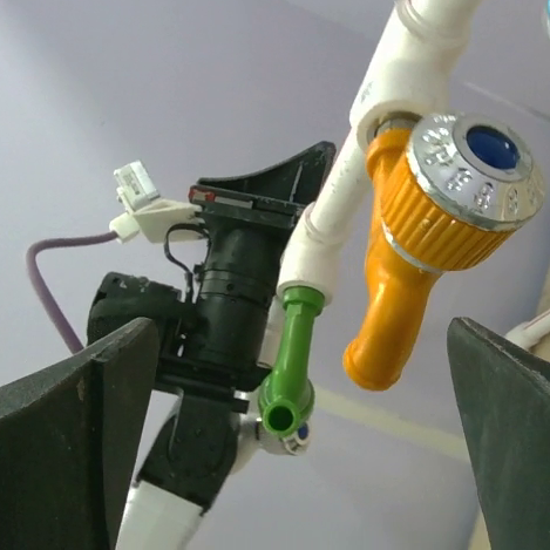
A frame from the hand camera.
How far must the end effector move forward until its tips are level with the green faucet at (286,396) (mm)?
47 mm.
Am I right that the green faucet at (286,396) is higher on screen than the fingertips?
No.
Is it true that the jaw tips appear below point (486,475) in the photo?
No.
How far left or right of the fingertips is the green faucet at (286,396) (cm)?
1.1 cm to the left.
